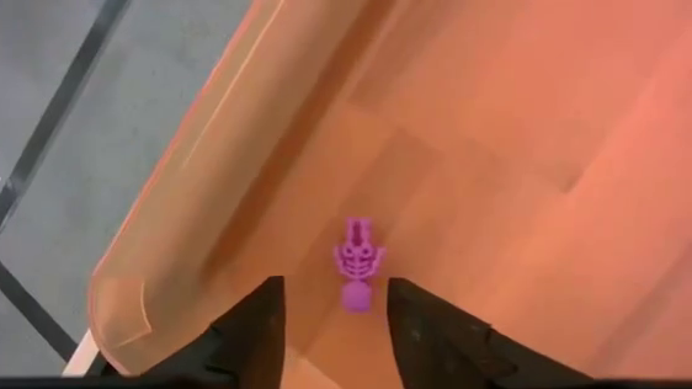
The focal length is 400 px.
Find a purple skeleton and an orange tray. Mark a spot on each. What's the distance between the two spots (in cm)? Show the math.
Purple skeleton: at (356, 256), depth ≈ 14.9 cm
Orange tray: at (466, 121), depth ≈ 14.9 cm
Gap in the image plane ≈ 6.5 cm
Depth gap = 14.9 − 14.9 = 0.0 cm
Distance = √(gap in the image plane² + depth gap²) = √(6.5² + 0.0²) = 6.5 cm
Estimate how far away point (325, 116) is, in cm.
16.5
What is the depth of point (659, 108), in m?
0.131
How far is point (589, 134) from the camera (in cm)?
13.7
